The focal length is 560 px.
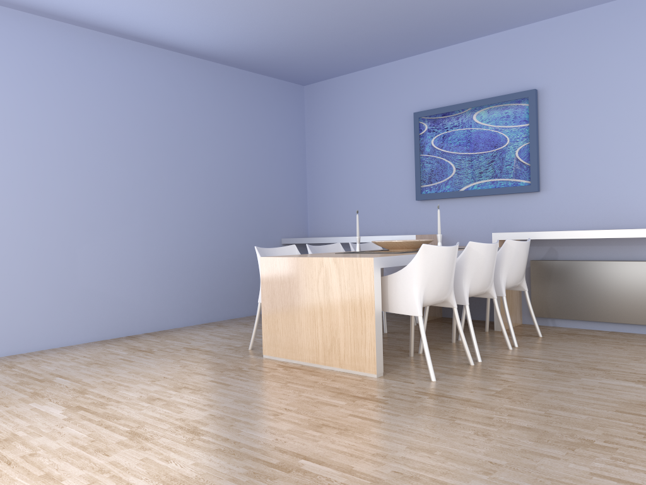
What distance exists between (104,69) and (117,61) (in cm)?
16

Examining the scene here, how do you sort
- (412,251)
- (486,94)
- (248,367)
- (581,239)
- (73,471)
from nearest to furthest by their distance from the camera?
(73,471) → (248,367) → (412,251) → (581,239) → (486,94)

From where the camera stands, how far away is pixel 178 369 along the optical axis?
3.69 metres

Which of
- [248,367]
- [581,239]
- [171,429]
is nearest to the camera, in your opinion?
[171,429]

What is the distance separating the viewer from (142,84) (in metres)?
5.21

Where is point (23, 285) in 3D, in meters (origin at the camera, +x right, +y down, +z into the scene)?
(-2.36, 0.34, 4.41)

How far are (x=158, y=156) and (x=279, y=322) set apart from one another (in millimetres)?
2354

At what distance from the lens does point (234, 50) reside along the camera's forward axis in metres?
5.49

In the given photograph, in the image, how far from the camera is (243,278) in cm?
609

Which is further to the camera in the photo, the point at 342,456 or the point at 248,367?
the point at 248,367

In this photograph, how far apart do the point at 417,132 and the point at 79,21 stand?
10.7ft

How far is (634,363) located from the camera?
11.5ft

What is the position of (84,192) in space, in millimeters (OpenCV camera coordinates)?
(-2037, -429, 4786)

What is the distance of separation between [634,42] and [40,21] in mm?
4774

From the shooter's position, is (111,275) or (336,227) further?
(336,227)

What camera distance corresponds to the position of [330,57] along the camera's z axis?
19.0 feet

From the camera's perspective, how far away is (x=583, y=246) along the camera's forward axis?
4.75 m

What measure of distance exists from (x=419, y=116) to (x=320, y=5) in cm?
170

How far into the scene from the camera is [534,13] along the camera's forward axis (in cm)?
477

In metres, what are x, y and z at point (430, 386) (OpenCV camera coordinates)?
(0.60, 0.80, 3.12)

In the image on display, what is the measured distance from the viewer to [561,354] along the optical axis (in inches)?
150

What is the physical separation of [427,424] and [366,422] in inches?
10.8

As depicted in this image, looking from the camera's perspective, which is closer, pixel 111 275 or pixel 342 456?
pixel 342 456
